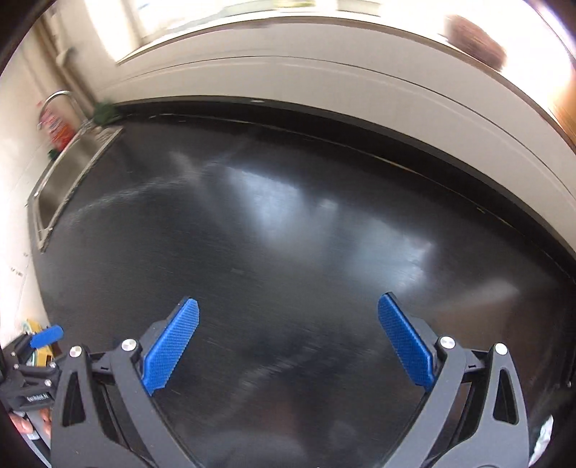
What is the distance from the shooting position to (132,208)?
0.251 m

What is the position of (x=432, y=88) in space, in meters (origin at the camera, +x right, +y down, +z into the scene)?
(0.141, -0.145, 0.145)

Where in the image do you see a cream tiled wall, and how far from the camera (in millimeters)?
(324, 72), 196 millimeters

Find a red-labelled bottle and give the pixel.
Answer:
(58, 130)

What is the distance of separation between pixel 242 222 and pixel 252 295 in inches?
2.90

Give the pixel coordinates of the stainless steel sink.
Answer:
(68,173)

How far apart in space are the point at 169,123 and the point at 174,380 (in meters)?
0.402

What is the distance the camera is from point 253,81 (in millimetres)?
249

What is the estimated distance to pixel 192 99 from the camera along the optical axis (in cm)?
30.3

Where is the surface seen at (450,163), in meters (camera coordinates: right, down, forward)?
(0.183, -0.082, 0.191)

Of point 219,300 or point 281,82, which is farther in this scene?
point 281,82

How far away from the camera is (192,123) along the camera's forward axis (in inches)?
12.20

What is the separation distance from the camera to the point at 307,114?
0.788 feet

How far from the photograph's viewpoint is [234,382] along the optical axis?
0.155m

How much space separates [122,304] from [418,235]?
0.330m

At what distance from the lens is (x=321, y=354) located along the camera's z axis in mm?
159

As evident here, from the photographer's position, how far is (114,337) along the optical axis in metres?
0.179

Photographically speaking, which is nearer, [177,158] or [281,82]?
[281,82]

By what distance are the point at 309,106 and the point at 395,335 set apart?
10.43 inches

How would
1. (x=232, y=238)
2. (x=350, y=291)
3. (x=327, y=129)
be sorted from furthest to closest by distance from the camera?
(x=327, y=129) → (x=232, y=238) → (x=350, y=291)
